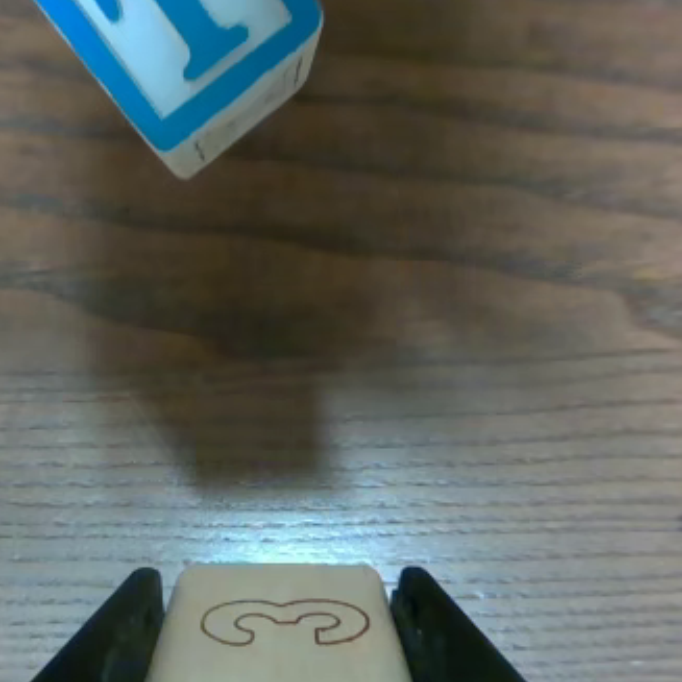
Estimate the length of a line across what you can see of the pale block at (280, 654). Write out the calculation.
Actual span: about 2.7 cm
Edge pixels: (155, 654), (401, 654)
Span in pixels = 401 - 155 = 246 px
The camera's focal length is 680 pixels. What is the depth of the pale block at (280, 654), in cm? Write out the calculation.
Depth = focal length * actual span / span in pixels = 680 * 2.7 / 246 = 7.5 cm
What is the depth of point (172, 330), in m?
0.13
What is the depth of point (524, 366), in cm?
13.1
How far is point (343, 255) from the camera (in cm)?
12.7
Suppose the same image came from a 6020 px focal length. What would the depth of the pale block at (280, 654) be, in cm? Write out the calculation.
Depth = focal length * actual span / span in pixels = 6020 * 2.7 / 246 = 66.1 cm
